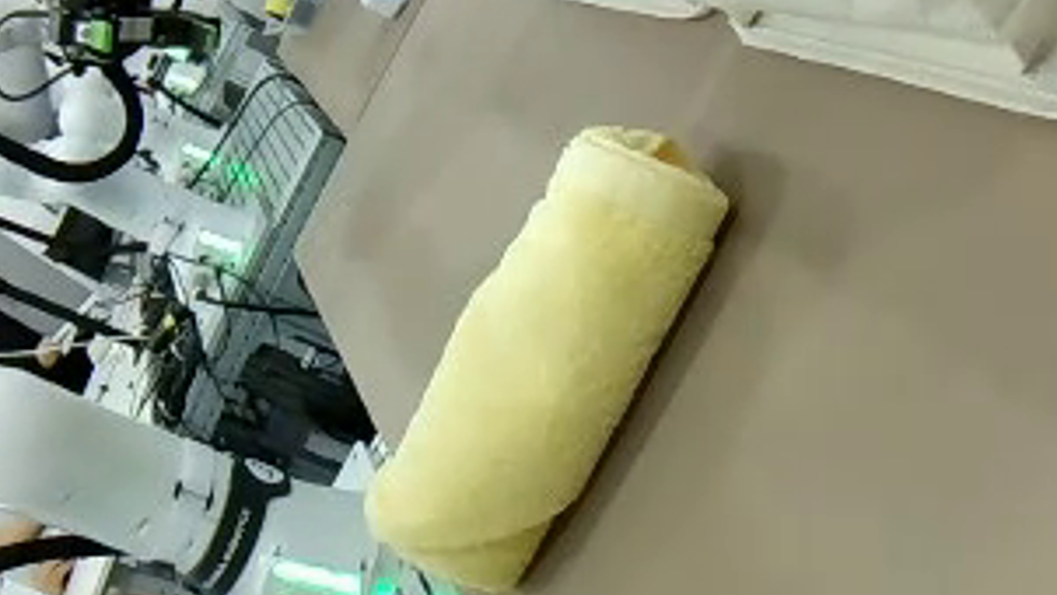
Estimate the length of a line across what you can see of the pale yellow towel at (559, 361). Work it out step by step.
Physical size ≈ 8.6 cm
Opposite edges: (464, 308), (632, 402)
Size in the image = √((632 - 464)² + (402 - 308)²) = 193 px
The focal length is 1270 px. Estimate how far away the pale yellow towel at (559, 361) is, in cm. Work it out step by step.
Distance = focal length × physical size / size in the image = 1270 × 8.6 / 193 = 56.6 cm
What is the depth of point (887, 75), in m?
0.499
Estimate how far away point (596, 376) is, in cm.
54.5
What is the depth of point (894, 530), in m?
0.413
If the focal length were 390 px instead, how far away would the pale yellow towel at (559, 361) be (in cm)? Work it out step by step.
Distance = focal length × physical size / size in the image = 390 × 8.6 / 193 = 17.4 cm
